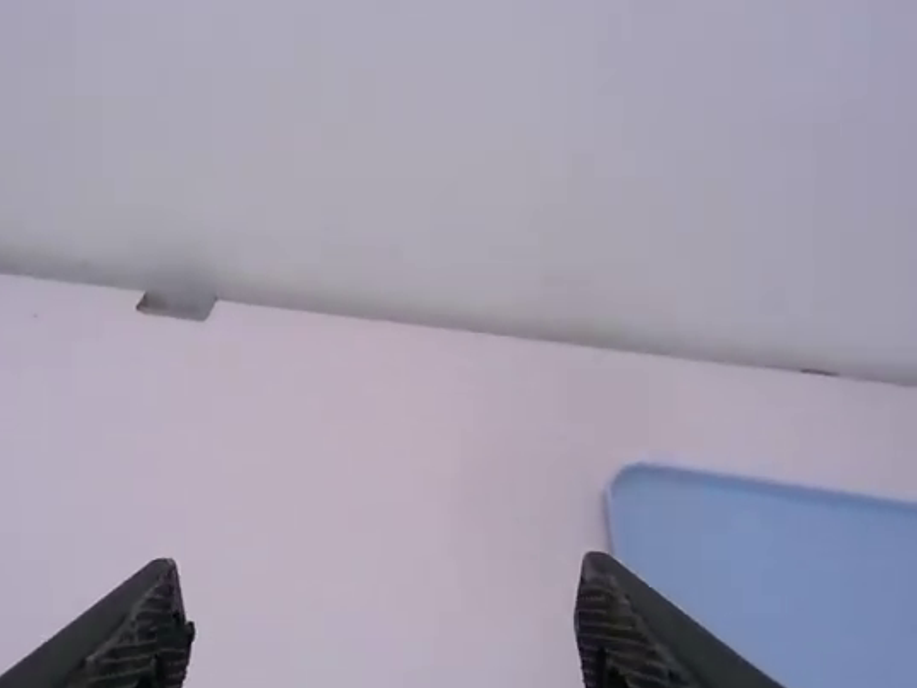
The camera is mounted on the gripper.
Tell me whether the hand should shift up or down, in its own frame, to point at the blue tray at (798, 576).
down
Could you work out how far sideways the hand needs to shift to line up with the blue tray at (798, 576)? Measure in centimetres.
right: 26.4 cm
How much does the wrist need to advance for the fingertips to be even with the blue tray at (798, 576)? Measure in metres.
0.246 m
